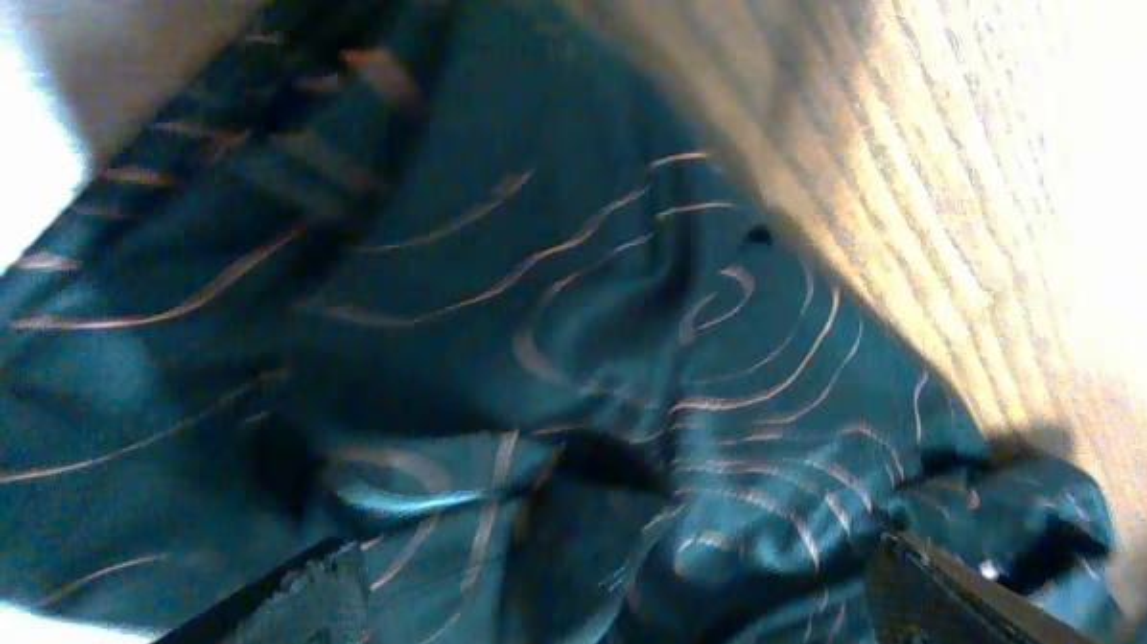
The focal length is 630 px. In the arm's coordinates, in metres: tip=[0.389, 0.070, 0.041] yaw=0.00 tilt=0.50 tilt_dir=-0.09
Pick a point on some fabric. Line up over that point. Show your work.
Fabric: pixel (415, 296)
Where the gripper would land: (512, 416)
Offset right in the image ≈ -0.015 m
Offset up in the image ≈ 0.029 m
Image right, in the arm's axes = (cos(yaw), sin(yaw)) = (cos(0.00), sin(0.00)) = (1.000, 0.000)
Image up, in the arm's axes = (-sin(yaw), cos(yaw)) = (0.000, 1.000)
Move = offset right × image right + offset up × image up = -0.015 × (1.000, 0.000) + 0.029 × (0.000, 1.000) = (-0.015, 0.029) m
Target = tip + move = (0.389, 0.070) + (-0.015, 0.029) = (0.374, 0.099) m
Length of the move = √((-0.015)² + 0.029²) = 0.033 m
Lined up already (within 0.02 m)? 0.033 ≥ 0.02, so no
